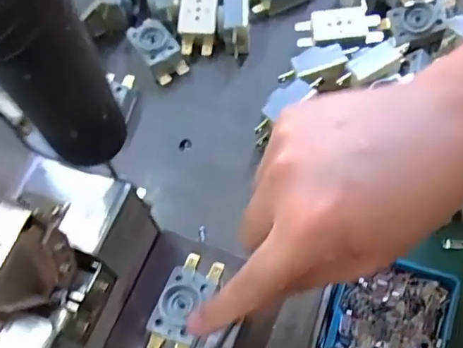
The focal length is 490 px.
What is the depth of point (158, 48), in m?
0.353
